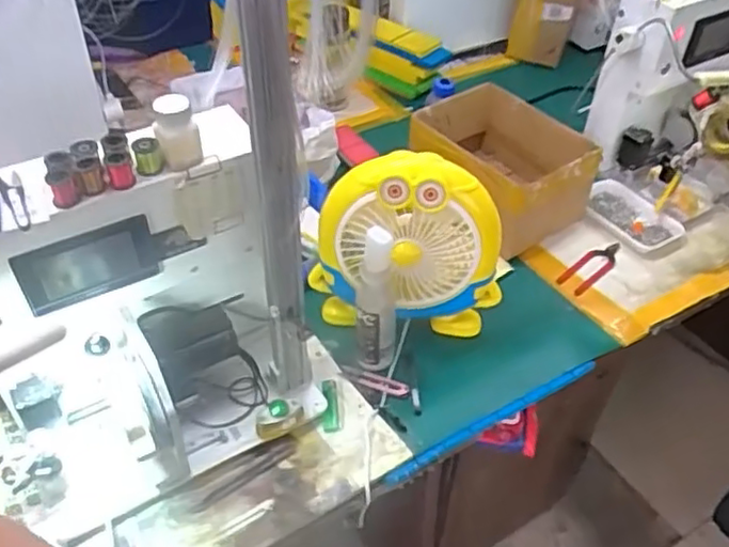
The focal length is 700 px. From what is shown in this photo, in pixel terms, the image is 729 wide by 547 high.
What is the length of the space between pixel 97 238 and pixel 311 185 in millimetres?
454

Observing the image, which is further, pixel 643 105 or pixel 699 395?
pixel 699 395

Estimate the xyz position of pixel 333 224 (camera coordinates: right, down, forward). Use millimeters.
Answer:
(-41, -64, 918)

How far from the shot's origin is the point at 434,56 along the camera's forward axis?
145.8 cm

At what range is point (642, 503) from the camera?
1.605 metres

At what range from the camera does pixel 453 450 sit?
0.877 metres

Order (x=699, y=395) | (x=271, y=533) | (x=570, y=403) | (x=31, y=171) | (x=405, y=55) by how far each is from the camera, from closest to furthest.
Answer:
(x=31, y=171) → (x=271, y=533) → (x=570, y=403) → (x=405, y=55) → (x=699, y=395)

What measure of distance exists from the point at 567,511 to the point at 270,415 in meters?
1.037

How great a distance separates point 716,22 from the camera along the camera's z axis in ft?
3.662

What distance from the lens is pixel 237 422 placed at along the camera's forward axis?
87.2 centimetres

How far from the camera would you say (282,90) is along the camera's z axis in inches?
24.53

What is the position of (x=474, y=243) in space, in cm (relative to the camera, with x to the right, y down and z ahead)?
(14.4, -4.0, 91.9)

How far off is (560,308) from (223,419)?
1.724 feet

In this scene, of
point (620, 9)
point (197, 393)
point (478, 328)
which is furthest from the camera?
point (620, 9)

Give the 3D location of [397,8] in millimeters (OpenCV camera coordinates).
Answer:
(76, -612, 1614)

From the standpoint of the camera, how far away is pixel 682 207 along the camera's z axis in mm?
1202

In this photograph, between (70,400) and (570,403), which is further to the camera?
(570,403)

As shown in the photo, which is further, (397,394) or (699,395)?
(699,395)

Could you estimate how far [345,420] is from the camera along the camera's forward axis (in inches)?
35.37

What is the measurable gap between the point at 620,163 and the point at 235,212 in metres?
0.773

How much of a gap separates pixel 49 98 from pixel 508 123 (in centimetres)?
78.7

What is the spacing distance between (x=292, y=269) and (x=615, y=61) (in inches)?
27.79

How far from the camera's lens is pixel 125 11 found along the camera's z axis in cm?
59.4
